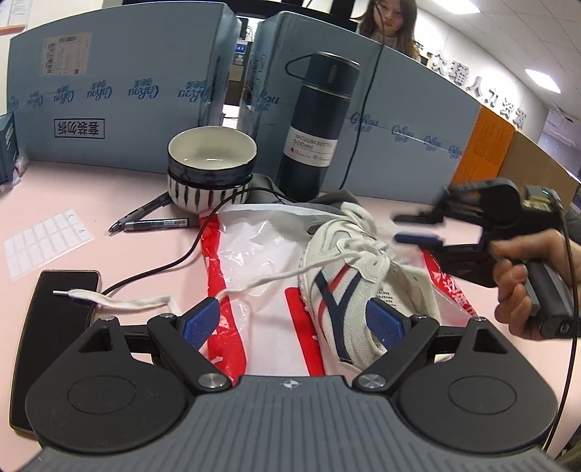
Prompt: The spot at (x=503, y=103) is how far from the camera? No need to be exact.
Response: Maybe 3.60 m.

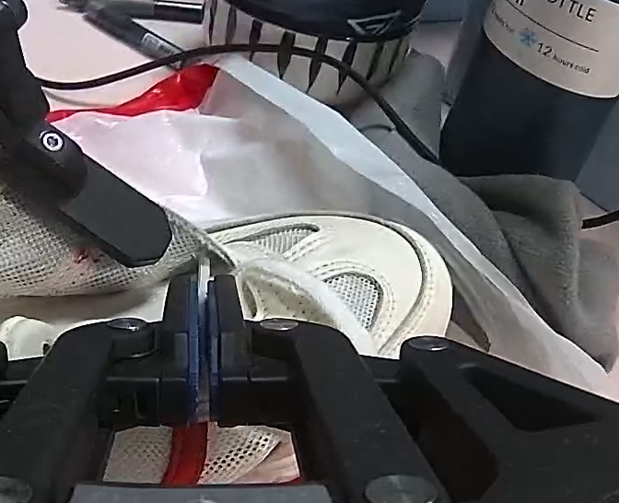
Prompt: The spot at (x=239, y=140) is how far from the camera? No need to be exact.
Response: Maybe 0.29 m.

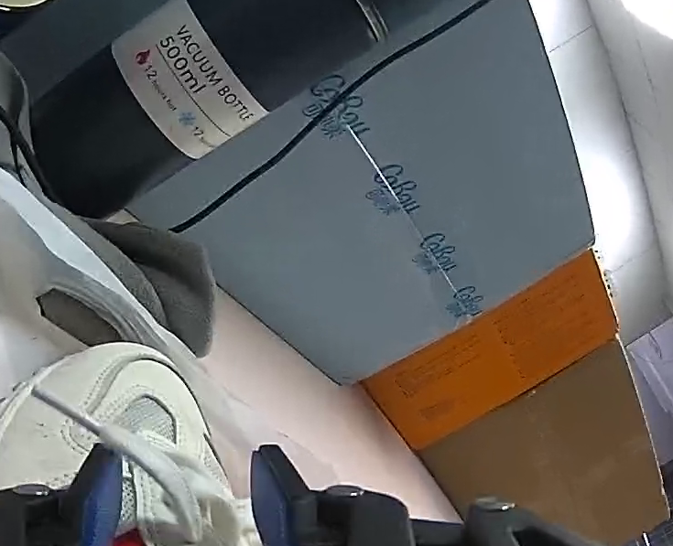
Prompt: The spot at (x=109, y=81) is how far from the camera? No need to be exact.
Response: Maybe 0.27 m.

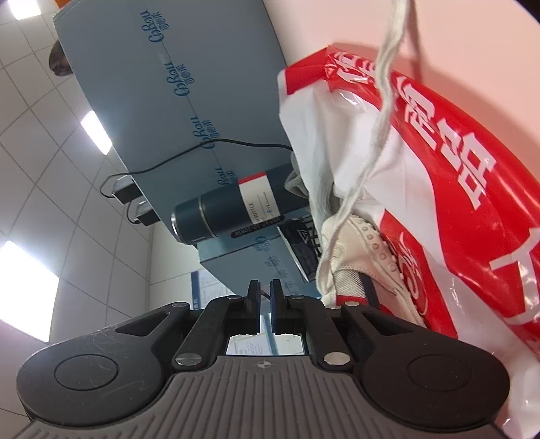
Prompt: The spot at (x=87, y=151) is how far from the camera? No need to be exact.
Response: Maybe 2.40 m.

